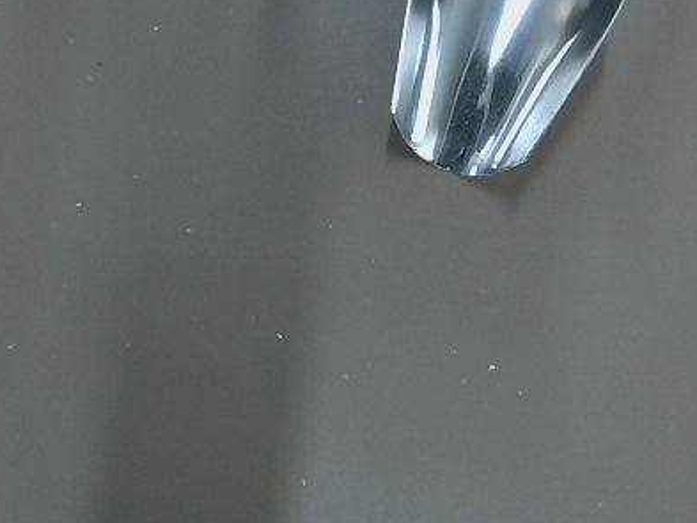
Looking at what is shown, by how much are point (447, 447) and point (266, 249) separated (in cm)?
12.8

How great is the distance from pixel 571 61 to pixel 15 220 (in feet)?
0.91

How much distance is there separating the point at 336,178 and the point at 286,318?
0.236 ft

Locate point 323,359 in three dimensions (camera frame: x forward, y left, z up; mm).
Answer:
(395, 12, -46)

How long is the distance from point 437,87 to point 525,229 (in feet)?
0.27

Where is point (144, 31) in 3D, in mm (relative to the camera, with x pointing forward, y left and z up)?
(408, 102, 115)

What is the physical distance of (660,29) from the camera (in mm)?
396

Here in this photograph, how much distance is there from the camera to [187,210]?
402 mm

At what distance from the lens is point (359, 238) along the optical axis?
1.305 feet

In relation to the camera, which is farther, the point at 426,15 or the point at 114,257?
the point at 114,257

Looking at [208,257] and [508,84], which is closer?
[508,84]

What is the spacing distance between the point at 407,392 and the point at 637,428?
11.0cm

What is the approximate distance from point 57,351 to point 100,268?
1.74 inches

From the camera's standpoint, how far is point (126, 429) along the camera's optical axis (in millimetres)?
397

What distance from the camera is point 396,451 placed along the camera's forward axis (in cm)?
39.1

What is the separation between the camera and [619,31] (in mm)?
397

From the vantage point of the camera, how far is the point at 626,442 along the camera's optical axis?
38.7cm

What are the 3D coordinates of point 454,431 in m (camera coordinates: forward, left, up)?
(0.391, -0.050, -0.080)

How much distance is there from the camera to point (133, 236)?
0.40 meters

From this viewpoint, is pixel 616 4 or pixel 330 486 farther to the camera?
pixel 330 486

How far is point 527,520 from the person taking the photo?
0.39m
